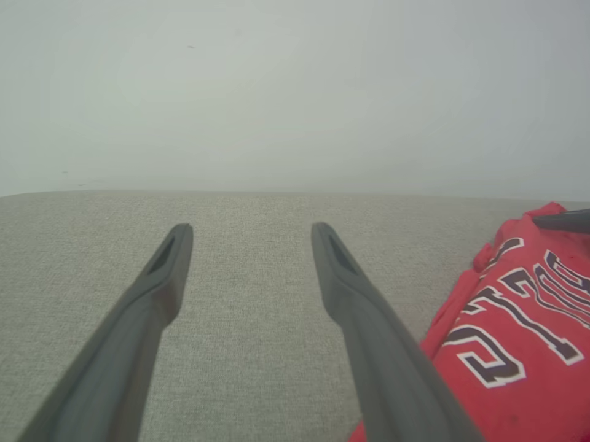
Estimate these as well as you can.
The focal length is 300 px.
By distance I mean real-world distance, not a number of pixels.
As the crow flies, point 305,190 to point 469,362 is 48.7cm.
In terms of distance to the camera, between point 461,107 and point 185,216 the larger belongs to point 461,107.
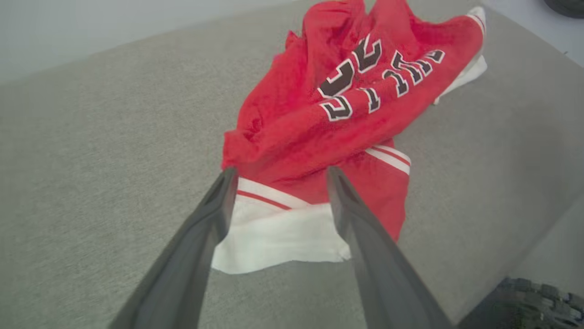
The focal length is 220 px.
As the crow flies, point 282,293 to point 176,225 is 10.5cm.
